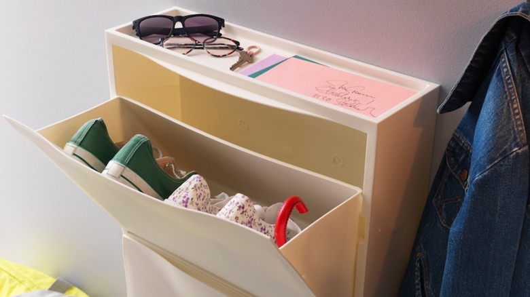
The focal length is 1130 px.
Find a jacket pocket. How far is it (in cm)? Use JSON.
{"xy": [452, 182], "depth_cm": 154.8}
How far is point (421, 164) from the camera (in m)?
1.64
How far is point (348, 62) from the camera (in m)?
1.67
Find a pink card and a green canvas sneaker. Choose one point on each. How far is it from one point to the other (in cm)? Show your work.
Pink card: pixel (336, 87), depth ≈ 161.5 cm
Green canvas sneaker: pixel (142, 169), depth ≈ 162.4 cm
Offset across the image ≈ 30.3 cm
Depth offset = 162.4 − 161.5 = 0.9 cm
Distance = √(offset across the image² + depth offset²) = √(30.3² + 0.9²) = 30.3 cm
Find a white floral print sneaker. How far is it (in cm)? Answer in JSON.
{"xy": [262, 216], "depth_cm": 160.9}
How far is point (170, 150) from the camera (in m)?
1.81
